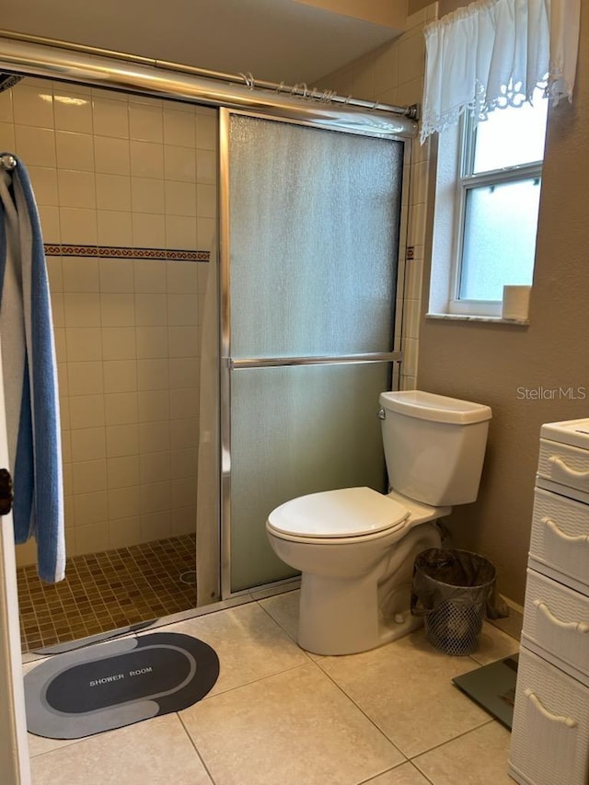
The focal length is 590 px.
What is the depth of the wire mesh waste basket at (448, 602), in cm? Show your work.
Endpoints: (451, 548), (451, 655)
True size ≈ 35.9 cm
Size in pixels = 655 - 548 = 107 px
Distance from the camera = focal length · true size / size in pixels = 590 · 35.9 / 107 = 198.0 cm
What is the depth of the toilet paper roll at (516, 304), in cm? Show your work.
Endpoints: (517, 285), (517, 322)
True size ≈ 12.1 cm
Size in pixels = 322 - 285 = 37 px
Distance from the camera = focal length · true size / size in pixels = 590 · 12.1 / 37 = 192.9 cm
